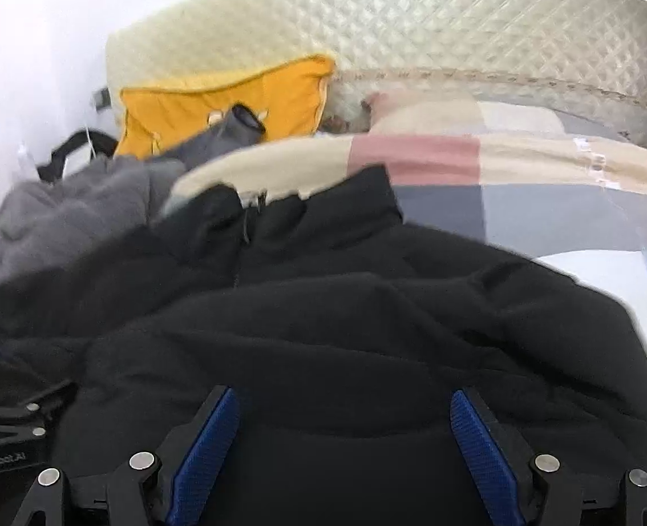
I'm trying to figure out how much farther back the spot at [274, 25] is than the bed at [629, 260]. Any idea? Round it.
approx. 0.52 meters
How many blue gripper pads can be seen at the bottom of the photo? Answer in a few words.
Two blue pads
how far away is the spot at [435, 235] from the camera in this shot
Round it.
approx. 0.23 meters
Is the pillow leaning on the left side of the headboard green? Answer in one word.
No
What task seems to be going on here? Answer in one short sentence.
A gripper seems to be handling or folding a black jacket on a bed.
